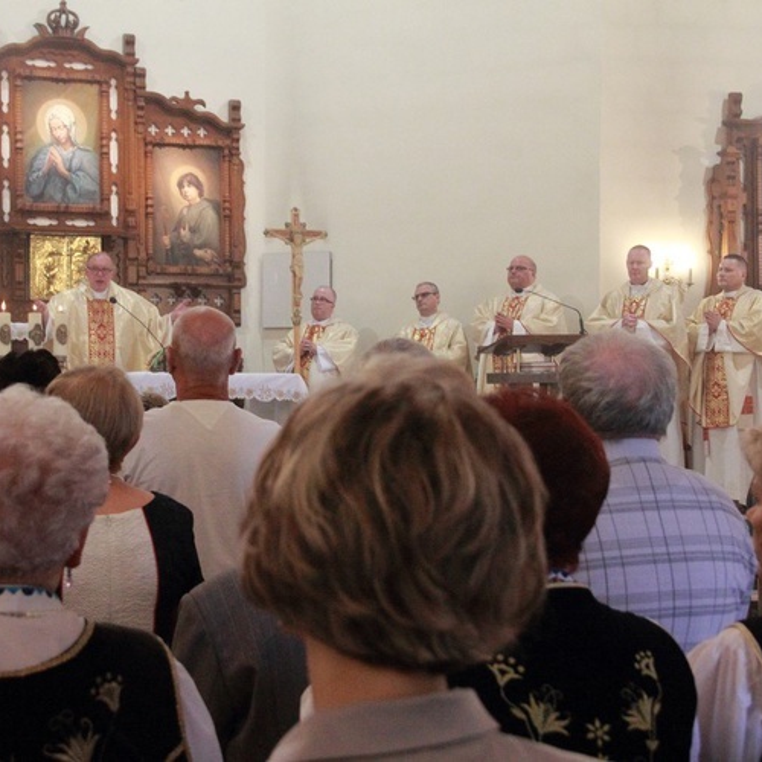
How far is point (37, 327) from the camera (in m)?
9.17
